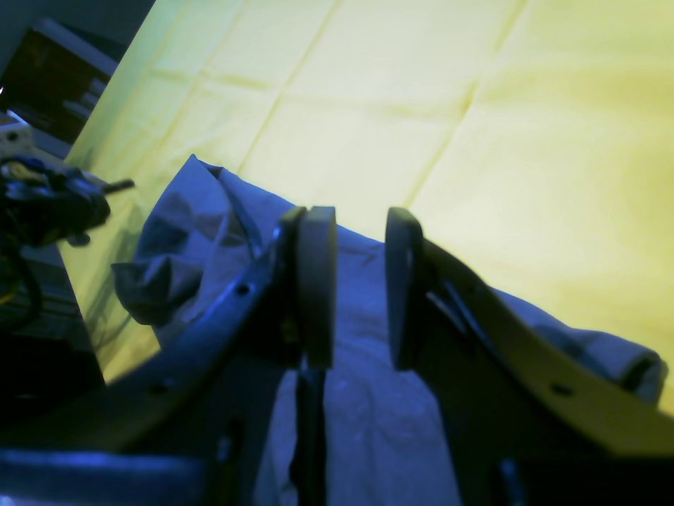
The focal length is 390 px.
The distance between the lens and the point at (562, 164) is 8.4 inches.
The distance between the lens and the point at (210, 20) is 24.9 inches.
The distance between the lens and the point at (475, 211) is 9.4 inches.
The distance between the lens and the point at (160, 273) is 14.4 inches.
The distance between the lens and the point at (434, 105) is 11.3 inches.
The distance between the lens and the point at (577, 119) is 8.6 inches.
